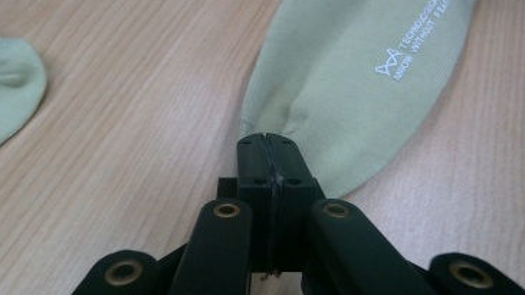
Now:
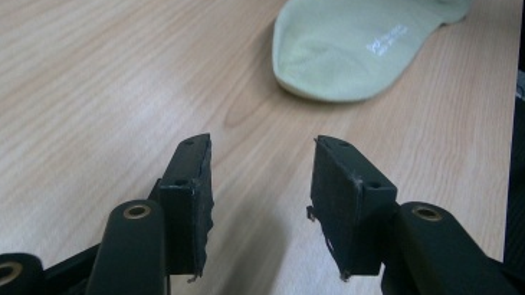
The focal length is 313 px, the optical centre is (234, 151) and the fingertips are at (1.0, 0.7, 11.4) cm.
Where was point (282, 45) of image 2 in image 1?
[256, 122]
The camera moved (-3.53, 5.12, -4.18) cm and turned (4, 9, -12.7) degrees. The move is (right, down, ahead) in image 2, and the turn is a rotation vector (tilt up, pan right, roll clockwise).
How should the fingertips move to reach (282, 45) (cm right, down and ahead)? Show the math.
Same point in image 1: (256, 122)
Lens distortion: small
Corrected for the turn = (256, 122) rotated by (-4, -9, 12.7) degrees = (211, 144)
Disparity in y = 144 − 45 = 99 px
Pixels from centre = 144 − 151 = -7 px
Depth = (focal length × move down − pixels from centre × move ahead) ÷ disparity = (313 × 5.12 − (-7) × (-4.18)) ÷ 99 = (1602.56 − 29.26) ÷ 99 = 1573.3 ÷ 99 = 15.9 cm
Right of the camera = (x − centre x) × depth ÷ focal length = (282 − 234) × 15.9 ÷ 313 = 2.4 cm
Down from the camera = (y − centre y) × depth ÷ focal length = (45 − 151) × 15.9 ÷ 313 = -5.4 cm
From the fingertips = (right, down, depth) − fingertips = (2.4, -5.4, 15.9) − (1.0, 0.7, 11.4) = (1.4, -6.1, 4.5) cm
Would closing now pinch that exact spot? no
